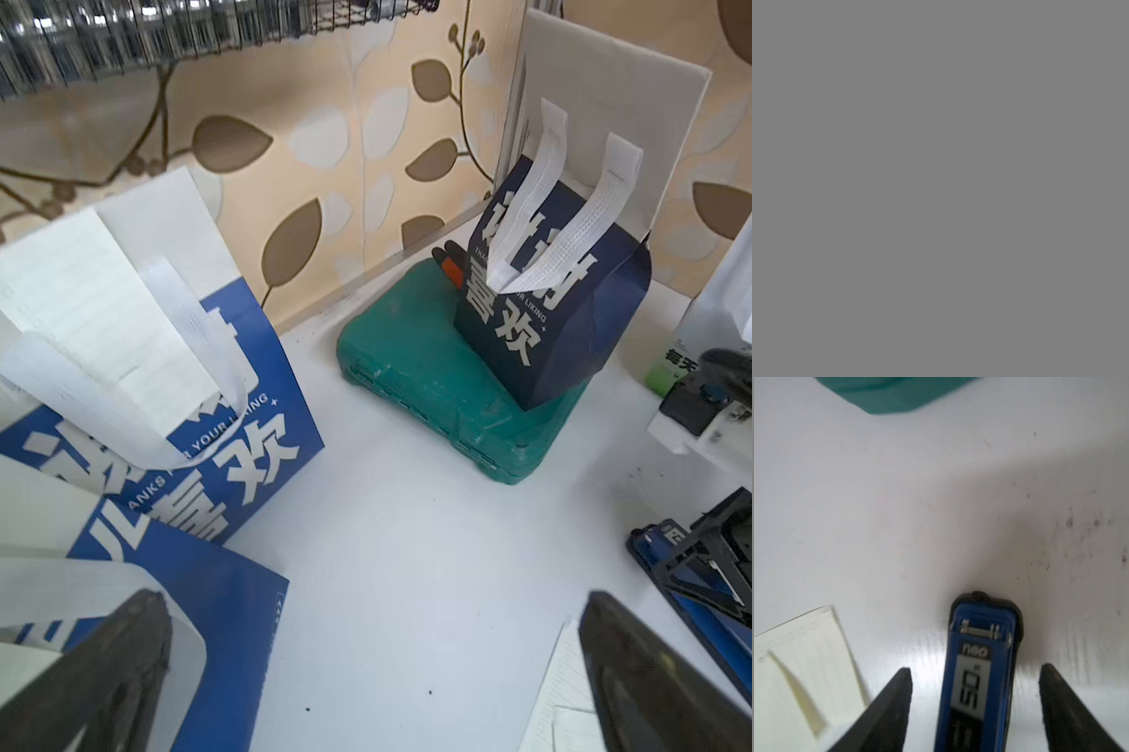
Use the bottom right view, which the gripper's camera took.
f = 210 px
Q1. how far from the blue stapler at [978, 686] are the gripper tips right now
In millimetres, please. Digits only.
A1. 5

